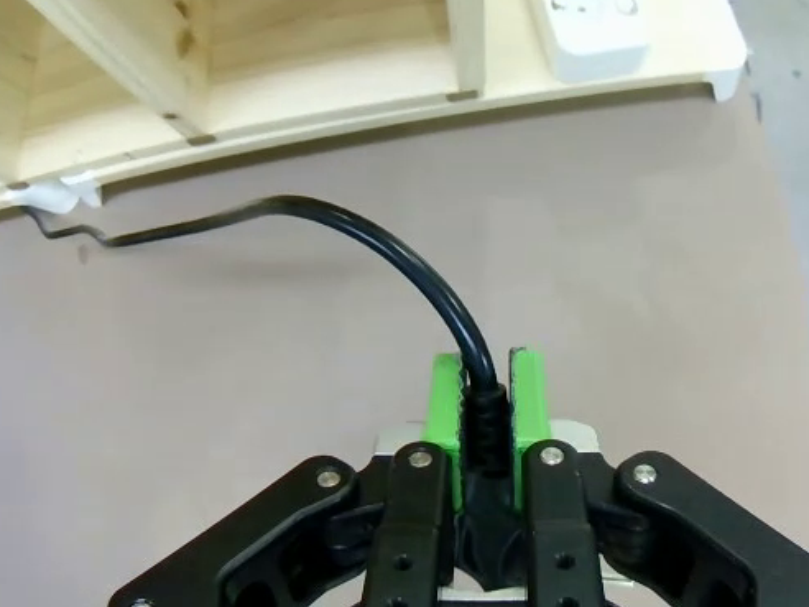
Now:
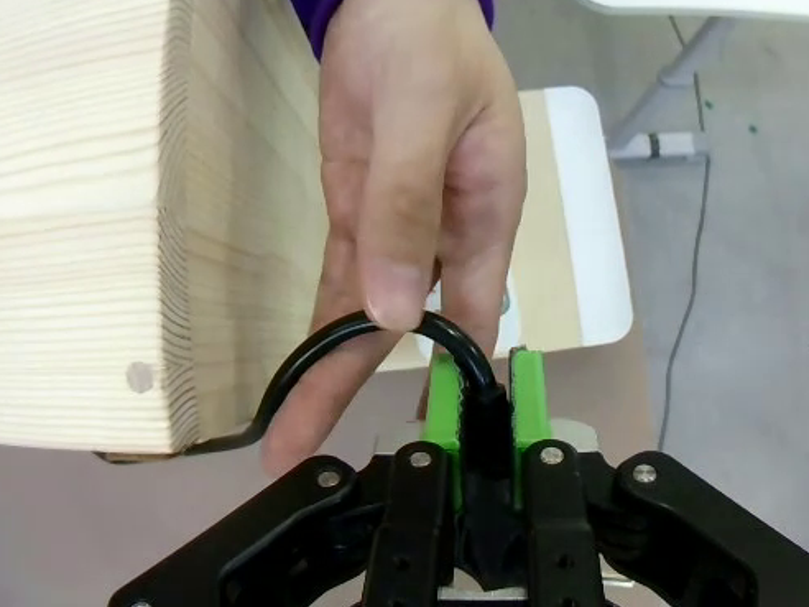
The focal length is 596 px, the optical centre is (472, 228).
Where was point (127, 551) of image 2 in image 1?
[200, 368]
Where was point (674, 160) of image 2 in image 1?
hidden
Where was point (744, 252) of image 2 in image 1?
[800, 187]
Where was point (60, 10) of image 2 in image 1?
out of view
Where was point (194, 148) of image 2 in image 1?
out of view
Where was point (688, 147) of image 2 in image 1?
[736, 87]
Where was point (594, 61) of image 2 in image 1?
hidden
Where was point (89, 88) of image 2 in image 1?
out of view
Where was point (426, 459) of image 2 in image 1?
on the gripper
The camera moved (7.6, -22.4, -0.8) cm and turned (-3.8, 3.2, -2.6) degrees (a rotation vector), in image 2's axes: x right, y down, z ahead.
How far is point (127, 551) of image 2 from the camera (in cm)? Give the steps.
Match in image 1: (200, 368)
Lens distortion: too large to triangulate
Depth ≈ 42.0 cm
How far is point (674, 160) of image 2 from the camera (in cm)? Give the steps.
Match in image 1: hidden, so can't triangulate
Depth ≈ 145.3 cm
